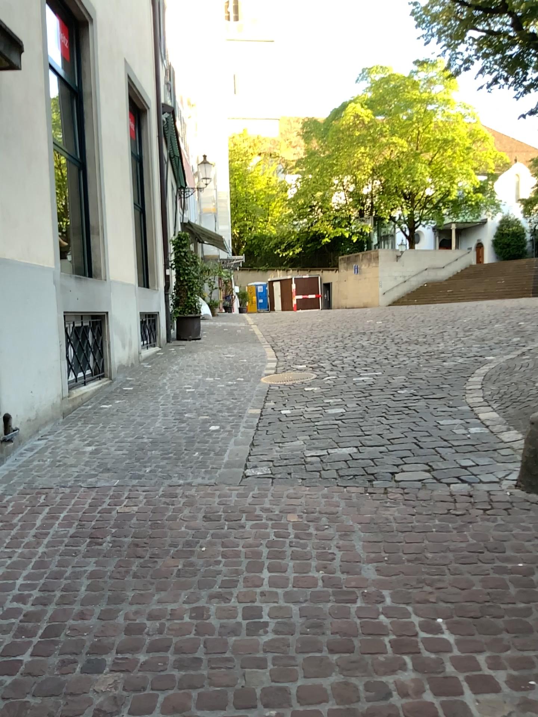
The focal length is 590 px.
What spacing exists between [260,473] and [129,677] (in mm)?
2102

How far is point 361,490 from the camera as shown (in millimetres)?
3633

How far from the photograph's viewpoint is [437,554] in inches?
109

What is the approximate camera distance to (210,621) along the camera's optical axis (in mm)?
2311

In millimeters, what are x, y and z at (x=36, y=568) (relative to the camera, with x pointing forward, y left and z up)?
(2791, 1088, -1025)

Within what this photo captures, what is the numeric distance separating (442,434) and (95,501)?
8.50 ft

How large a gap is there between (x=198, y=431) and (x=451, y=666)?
10.4ft

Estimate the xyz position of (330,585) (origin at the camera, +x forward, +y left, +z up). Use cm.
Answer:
(253, -27, -100)

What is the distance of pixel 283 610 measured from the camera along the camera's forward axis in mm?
2361

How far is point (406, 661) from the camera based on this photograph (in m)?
2.04

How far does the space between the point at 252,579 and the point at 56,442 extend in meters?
2.59

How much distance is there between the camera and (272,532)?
3082 mm

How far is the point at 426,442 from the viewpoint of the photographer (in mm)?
4434

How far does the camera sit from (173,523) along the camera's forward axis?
10.6 feet

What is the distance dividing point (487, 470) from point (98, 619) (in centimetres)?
267

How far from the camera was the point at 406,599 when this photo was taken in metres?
2.40

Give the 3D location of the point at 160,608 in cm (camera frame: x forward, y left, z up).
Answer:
(242, 44, -105)
